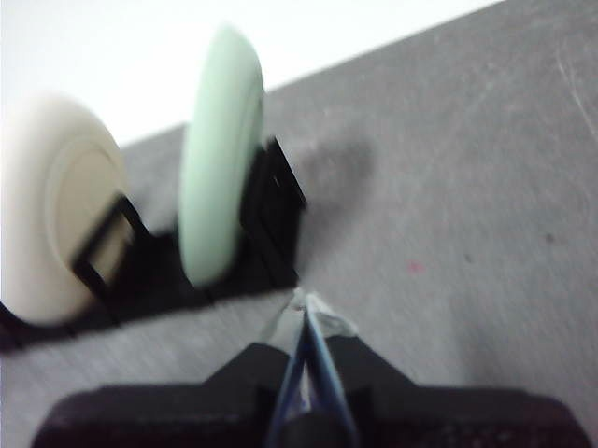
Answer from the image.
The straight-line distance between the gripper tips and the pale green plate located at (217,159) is 0.15 m.
